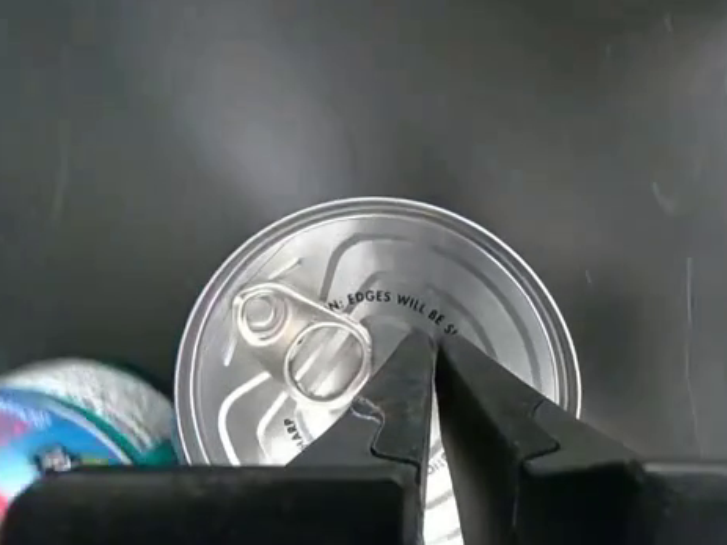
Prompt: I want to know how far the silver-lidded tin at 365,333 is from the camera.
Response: The image puts the silver-lidded tin at 365,333 at a depth of 11.5 cm.

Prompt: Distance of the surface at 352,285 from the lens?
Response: Looking through the camera, the surface at 352,285 is about 11.6 cm away.

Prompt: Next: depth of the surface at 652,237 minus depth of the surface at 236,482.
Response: With the surface at 236,482 set to zero depth, the surface at 652,237 sits at 9.0 cm.

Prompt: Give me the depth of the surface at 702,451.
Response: From the viewpoint of this photo, the surface at 702,451 is 12.8 cm away.

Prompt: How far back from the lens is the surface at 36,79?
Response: In camera coordinates, the surface at 36,79 has a depth of 14.3 cm.

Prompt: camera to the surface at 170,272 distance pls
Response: The surface at 170,272 sits 14.3 cm from the camera.

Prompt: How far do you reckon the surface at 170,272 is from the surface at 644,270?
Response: The surface at 644,270 lies at a distance from the surface at 170,272 of about 12.6 cm.

